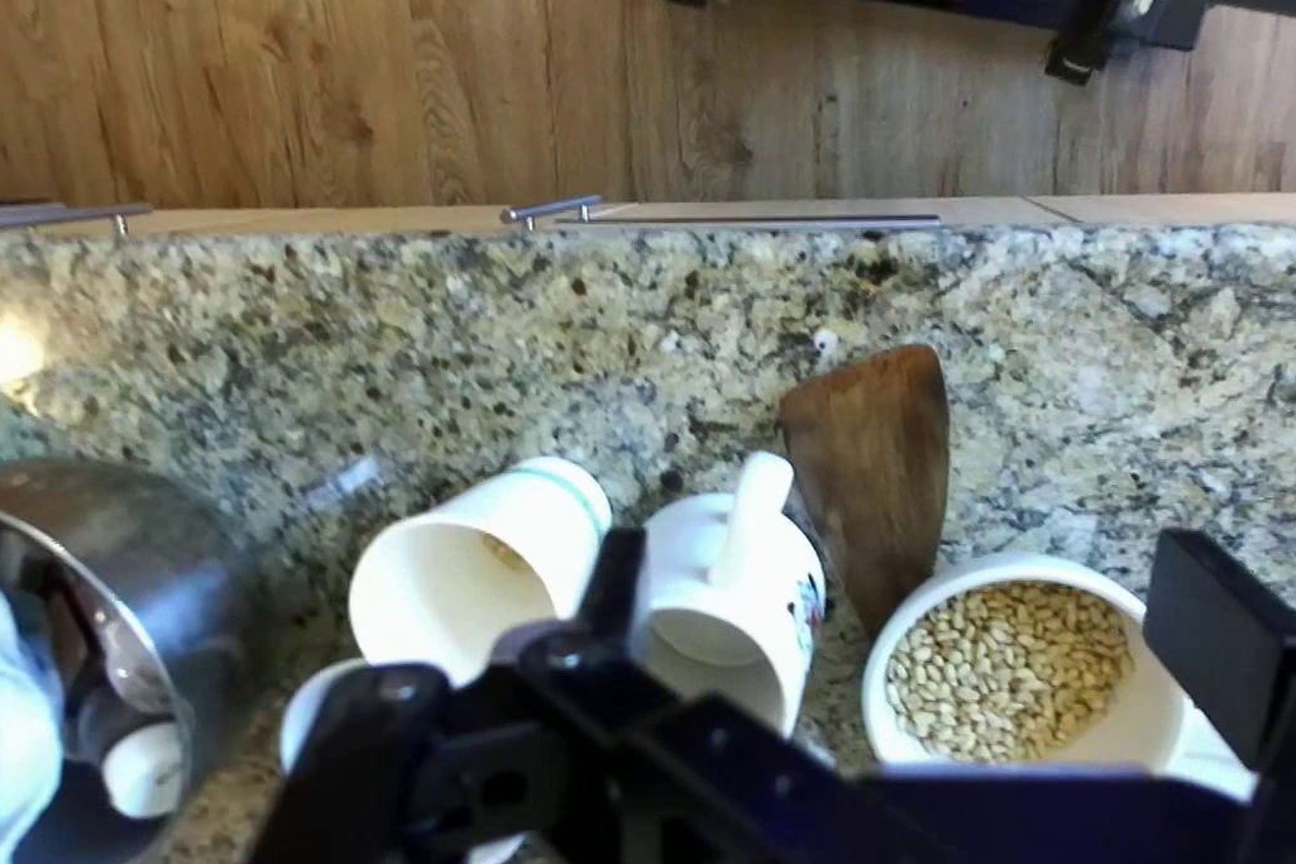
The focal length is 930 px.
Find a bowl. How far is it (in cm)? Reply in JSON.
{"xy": [1133, 738], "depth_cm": 39.1}
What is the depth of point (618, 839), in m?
0.099
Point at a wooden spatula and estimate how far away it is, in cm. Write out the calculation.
Position in the image: (869, 413)
Endpoints: (809, 517), (948, 470)
Apparent span = sqrt((948 - 809)**2 + (517 - 470)**2) = 147 px
Real span ~ 6.7 cm
Distance = focal length * real span / apparent span = 930 * 6.7 / 147 = 42.4 cm
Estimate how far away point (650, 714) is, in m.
0.097
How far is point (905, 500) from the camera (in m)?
0.422
